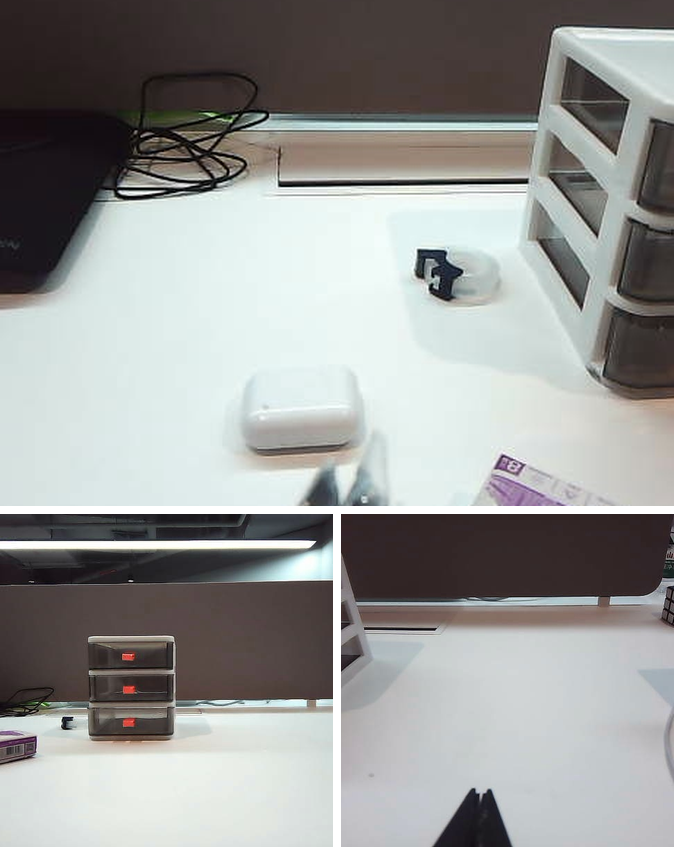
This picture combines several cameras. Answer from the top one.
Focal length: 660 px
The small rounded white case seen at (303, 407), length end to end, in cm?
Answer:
approx. 5.6 cm
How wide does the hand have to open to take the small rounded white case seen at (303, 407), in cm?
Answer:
approx. 3.8 cm
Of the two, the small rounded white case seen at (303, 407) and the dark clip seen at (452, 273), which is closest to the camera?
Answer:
the small rounded white case
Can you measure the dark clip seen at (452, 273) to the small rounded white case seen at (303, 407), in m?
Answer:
approx. 0.152 m
